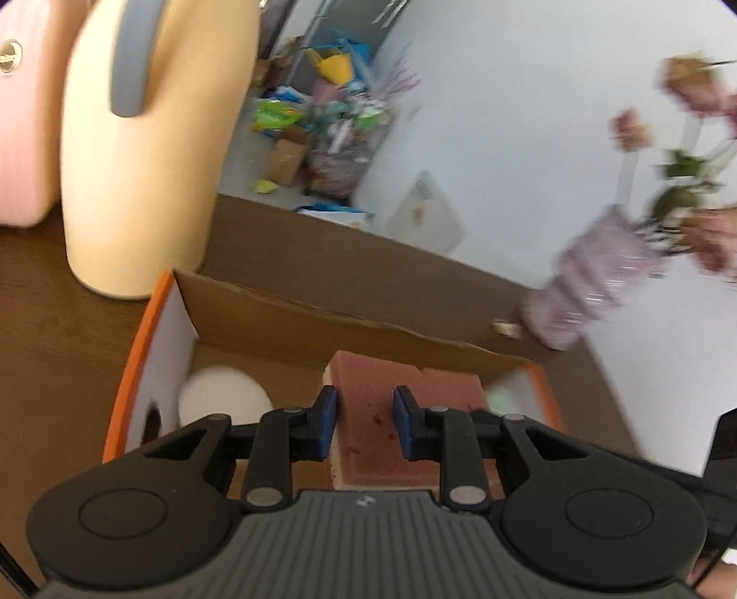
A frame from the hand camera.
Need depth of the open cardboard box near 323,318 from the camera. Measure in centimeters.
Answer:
Close to 24.2 cm.
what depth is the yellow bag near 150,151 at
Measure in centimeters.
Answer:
That's 16.0 cm.
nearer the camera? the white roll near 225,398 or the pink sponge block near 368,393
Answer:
That's the pink sponge block.
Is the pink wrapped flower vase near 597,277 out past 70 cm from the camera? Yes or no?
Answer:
no
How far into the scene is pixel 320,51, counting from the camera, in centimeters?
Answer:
Pixel 320,51 sits about 205.9 cm away.
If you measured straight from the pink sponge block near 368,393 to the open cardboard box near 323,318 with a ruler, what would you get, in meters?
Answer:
Close to 0.107 m.
